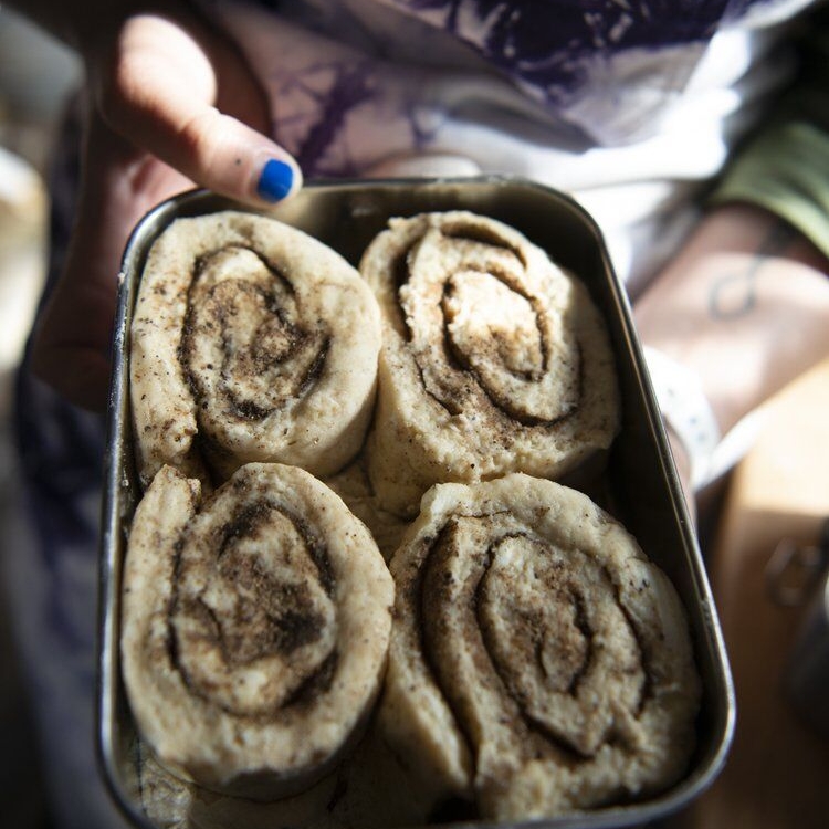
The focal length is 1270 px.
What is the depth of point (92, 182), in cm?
37.5
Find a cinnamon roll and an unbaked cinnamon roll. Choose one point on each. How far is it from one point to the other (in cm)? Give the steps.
Cinnamon roll: at (535, 652), depth ≈ 26.6 cm
Unbaked cinnamon roll: at (251, 629), depth ≈ 26.1 cm
Difference across the image ≈ 5.9 cm
Depth difference = 26.6 - 26.1 = 0.5 cm
Straight-line distance = sqrt(difference across the image^2 + depth difference^2) = sqrt(5.9^2 + 0.5^2) = 5.9 cm
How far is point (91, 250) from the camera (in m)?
0.371
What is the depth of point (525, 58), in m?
0.339
